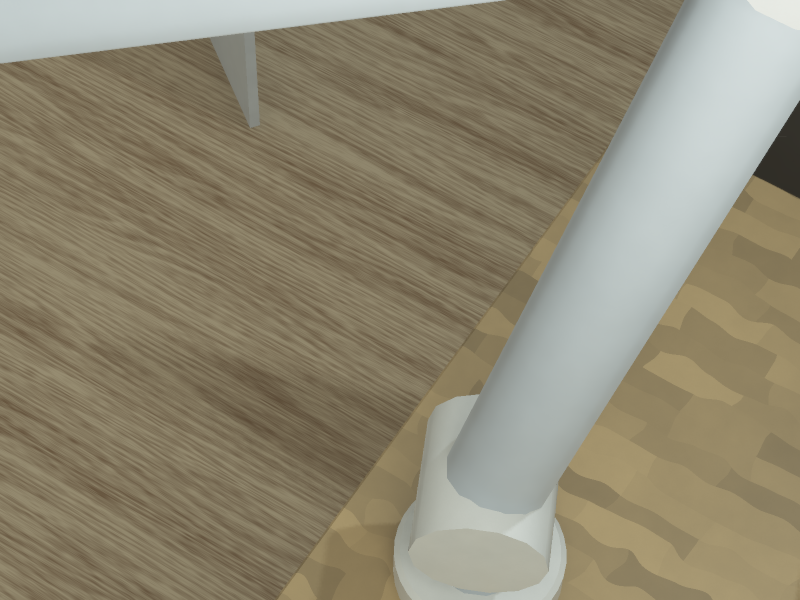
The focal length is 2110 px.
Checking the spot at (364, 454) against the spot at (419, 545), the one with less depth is the spot at (419, 545).
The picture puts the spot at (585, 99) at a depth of 2.9 m.
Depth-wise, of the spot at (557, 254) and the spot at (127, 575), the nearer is the spot at (557, 254).
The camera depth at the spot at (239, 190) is 2.8 m.
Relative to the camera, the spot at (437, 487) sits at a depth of 1.4 m.
